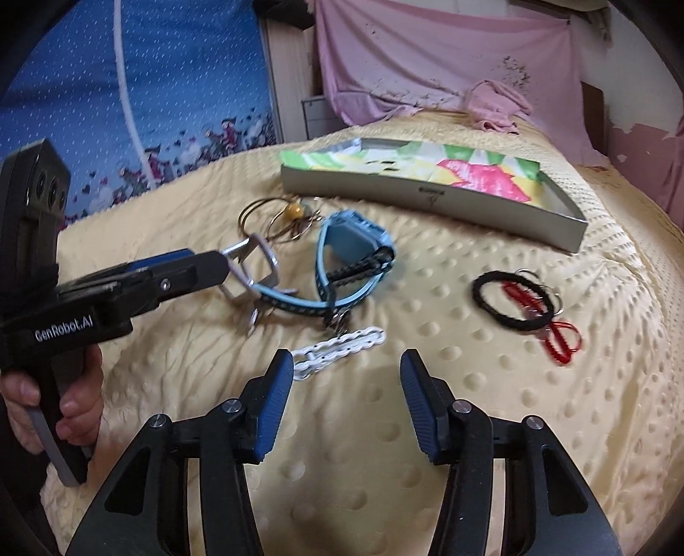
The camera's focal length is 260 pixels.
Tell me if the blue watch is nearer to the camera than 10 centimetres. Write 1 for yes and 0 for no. 0
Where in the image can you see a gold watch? I can't answer that: there isn't a gold watch in the photo.
